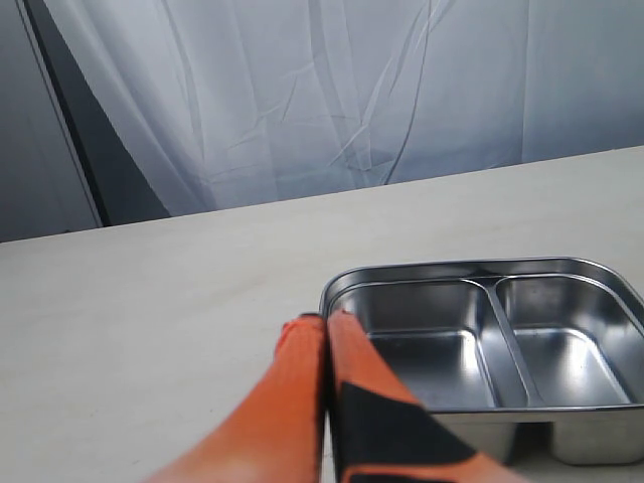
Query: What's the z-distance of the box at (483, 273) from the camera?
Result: Estimated at 40.2 cm.
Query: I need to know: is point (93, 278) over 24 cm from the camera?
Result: yes
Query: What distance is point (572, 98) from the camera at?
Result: Roughly 79.0 cm from the viewpoint.
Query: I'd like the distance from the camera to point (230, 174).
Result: That's 77.7 cm.
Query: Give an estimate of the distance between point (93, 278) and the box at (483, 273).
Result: Straight line: 42.8 cm.
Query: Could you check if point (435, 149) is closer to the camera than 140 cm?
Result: yes
